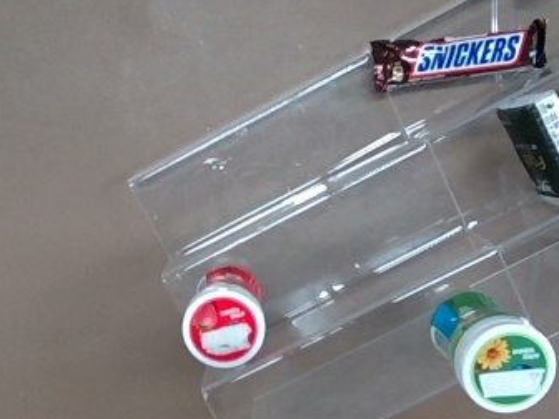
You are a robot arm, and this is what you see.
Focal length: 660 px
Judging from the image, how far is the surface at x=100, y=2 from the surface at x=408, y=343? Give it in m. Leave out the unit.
0.377
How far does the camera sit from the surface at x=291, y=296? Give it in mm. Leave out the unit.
583
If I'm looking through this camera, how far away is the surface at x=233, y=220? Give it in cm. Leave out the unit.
57.2
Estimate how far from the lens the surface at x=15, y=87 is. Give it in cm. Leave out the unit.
55.7
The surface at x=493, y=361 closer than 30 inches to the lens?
yes
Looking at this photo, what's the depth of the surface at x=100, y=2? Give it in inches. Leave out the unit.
21.7
